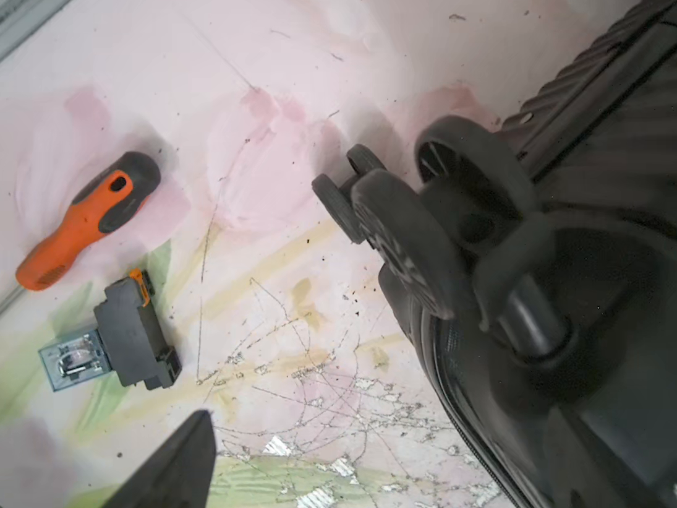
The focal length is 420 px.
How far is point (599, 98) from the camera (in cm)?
20.9
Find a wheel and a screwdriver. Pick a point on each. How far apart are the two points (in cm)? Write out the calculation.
Wheel: pixel (416, 248), depth ≈ 12.1 cm
Screwdriver: pixel (111, 199), depth ≈ 25.0 cm
Offset in the image plane ≈ 17.3 cm
Depth offset = 25.0 - 12.1 = 12.9 cm
Distance = √(offset in the image plane² + depth offset²) = √(17.3² + 12.9²) = 21.6 cm
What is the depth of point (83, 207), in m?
0.25
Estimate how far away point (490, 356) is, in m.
0.14
